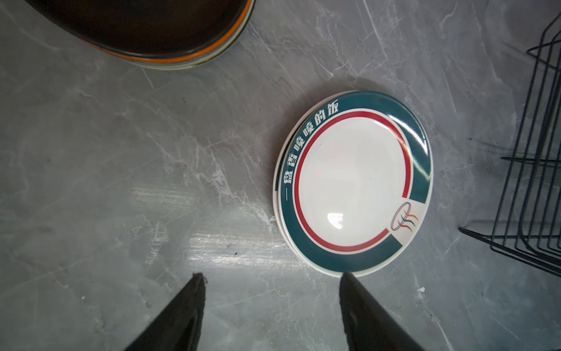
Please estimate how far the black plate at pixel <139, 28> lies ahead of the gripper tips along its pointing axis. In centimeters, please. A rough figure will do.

approx. 9 cm

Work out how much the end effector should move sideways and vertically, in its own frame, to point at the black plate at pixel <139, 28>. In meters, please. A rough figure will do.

0.09 m left; 0.11 m up

